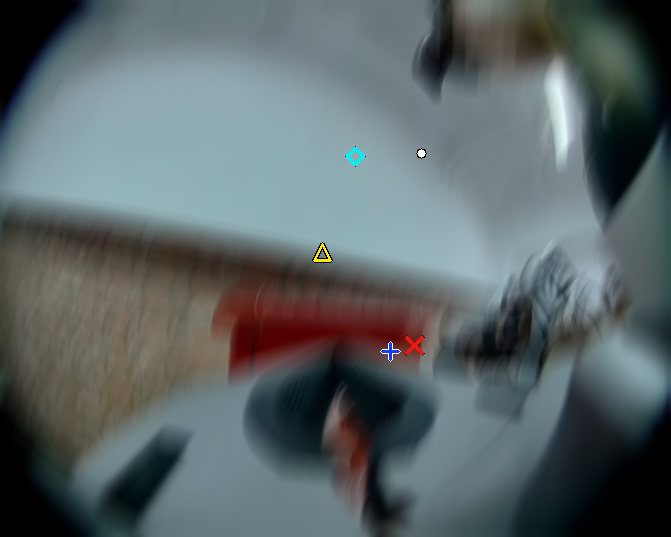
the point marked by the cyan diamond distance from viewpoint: 27.7 in
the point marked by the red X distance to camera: 10.2 in
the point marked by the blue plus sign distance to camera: 9.1 in
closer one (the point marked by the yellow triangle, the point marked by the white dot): the point marked by the yellow triangle
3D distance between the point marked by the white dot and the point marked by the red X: 63.7 in
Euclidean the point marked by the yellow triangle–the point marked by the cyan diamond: 22.0 in
